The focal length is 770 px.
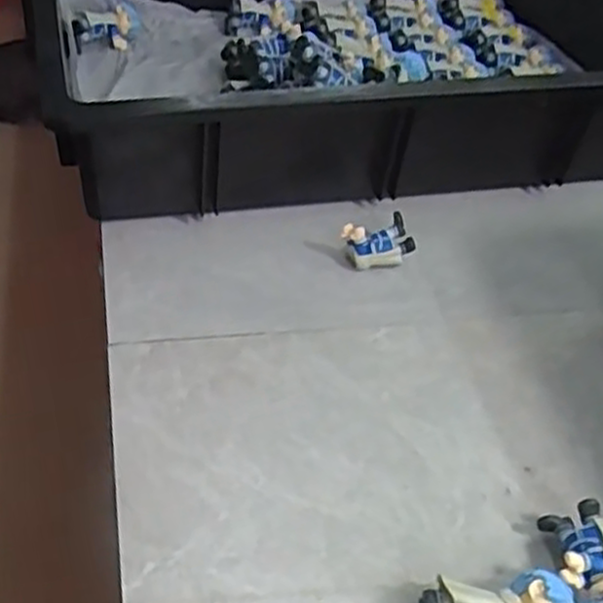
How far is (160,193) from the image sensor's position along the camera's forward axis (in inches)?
20.20

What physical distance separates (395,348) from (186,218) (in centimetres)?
17.2

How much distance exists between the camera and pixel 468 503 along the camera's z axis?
38.8 cm

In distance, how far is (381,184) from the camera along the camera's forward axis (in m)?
0.556

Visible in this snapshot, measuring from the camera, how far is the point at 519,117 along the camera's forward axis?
54.1cm

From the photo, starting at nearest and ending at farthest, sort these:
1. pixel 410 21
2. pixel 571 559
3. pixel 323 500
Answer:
pixel 571 559 → pixel 323 500 → pixel 410 21

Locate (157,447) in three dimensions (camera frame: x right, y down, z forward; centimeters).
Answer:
(-7.5, 7.6, 38.7)

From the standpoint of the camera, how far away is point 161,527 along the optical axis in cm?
35.5

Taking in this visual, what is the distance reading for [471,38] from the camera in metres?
0.720

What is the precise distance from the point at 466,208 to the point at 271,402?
24.0cm

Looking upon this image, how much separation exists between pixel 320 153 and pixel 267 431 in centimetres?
20.5

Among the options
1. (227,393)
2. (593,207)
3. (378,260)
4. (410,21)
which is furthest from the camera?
(410,21)

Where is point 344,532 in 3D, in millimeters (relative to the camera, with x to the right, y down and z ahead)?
(21, 112, 367)

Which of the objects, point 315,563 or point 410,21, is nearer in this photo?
point 315,563

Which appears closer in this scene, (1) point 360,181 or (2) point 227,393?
(2) point 227,393

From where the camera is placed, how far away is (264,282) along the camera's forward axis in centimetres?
50.2

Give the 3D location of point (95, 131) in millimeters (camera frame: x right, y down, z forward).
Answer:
(-123, -100, 456)

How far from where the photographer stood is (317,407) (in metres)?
0.421

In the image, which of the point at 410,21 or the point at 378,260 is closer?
the point at 378,260

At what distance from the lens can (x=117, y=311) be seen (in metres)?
0.457

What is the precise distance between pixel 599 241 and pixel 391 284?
0.556 ft
